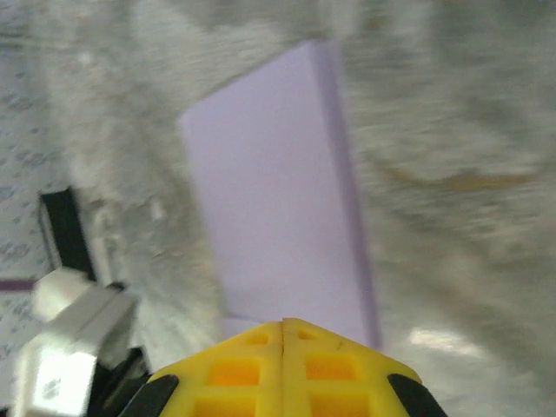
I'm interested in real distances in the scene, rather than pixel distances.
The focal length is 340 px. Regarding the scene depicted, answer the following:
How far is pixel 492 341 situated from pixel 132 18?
242 mm

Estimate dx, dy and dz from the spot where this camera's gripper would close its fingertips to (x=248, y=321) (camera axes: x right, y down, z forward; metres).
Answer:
(-0.017, 0.023, 0.082)

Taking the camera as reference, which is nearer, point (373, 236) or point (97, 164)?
point (373, 236)

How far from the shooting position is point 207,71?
0.154 meters

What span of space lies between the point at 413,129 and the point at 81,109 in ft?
1.276

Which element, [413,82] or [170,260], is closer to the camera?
[413,82]

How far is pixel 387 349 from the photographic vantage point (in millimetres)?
107

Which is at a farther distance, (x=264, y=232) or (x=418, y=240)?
(x=264, y=232)

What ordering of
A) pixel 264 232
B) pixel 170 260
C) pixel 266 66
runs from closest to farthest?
pixel 266 66 < pixel 264 232 < pixel 170 260

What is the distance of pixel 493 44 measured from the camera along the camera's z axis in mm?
68

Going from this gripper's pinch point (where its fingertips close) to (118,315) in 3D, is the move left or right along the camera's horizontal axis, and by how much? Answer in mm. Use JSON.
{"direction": "left", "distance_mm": 73}

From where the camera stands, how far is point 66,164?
1.751 feet

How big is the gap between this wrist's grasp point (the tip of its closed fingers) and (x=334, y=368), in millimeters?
24

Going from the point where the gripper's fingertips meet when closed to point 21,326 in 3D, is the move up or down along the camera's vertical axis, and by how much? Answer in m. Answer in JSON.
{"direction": "down", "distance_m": 0.186}

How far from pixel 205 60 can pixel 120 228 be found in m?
0.247

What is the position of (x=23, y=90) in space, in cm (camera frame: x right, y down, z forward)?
(-51.7, -23.8, 67.7)

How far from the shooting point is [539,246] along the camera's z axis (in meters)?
0.070

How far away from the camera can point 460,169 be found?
0.258 ft

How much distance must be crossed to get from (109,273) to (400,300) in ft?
1.429

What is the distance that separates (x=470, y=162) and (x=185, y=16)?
0.473 feet

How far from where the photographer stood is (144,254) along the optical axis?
29.7 cm

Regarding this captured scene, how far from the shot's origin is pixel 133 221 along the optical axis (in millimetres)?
303

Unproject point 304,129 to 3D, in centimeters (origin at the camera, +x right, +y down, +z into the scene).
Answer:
(0.9, -2.7, 11.5)

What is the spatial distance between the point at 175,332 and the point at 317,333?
8.97 inches

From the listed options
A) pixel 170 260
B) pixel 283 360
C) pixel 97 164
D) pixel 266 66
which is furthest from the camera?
pixel 97 164

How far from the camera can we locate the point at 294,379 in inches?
2.44

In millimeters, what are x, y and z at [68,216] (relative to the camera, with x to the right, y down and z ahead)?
(-334, 12, 533)
